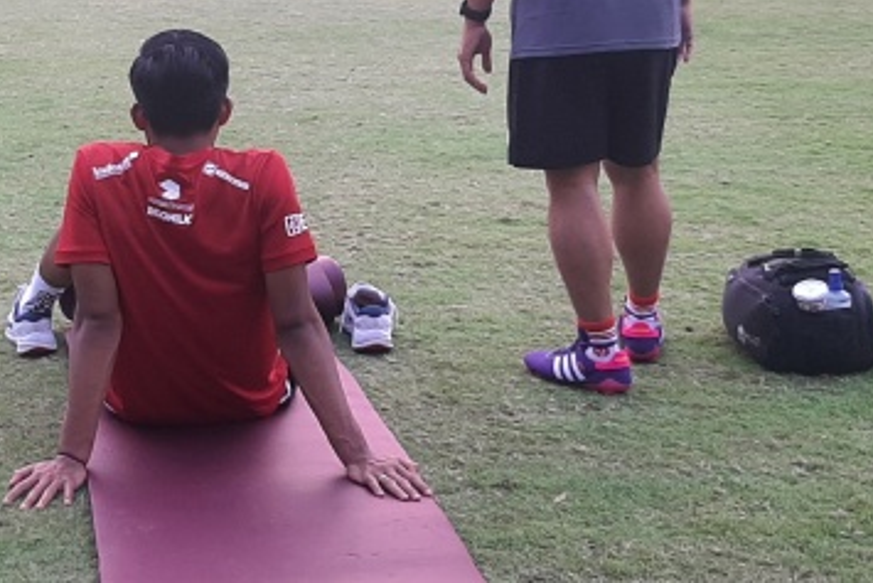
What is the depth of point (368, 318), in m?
4.629
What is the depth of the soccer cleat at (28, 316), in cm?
456.2
